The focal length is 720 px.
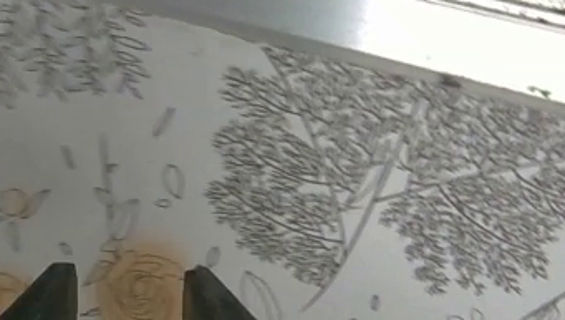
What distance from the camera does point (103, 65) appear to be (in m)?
0.174

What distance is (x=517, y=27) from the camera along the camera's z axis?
177 millimetres

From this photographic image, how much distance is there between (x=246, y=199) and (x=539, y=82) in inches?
2.83

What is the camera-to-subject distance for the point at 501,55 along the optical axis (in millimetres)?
178

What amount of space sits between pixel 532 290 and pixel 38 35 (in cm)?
13.5

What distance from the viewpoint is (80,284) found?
0.185 metres

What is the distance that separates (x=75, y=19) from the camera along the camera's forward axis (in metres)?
0.172

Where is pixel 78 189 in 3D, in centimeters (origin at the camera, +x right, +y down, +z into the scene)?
(-5.3, 0.8, 18.0)

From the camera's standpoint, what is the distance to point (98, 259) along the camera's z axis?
18.3cm

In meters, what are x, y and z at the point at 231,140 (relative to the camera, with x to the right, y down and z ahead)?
(-0.013, -0.005, 0.178)

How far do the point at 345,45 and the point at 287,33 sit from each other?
0.014 meters

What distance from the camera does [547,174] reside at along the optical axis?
179 millimetres

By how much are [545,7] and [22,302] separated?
0.432ft

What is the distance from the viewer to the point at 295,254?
0.601 ft

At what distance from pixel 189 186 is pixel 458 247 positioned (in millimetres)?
66

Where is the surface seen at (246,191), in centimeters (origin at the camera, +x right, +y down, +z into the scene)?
(-1.0, 0.8, 18.0)

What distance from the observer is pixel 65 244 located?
18.3cm

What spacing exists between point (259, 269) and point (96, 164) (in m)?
0.049
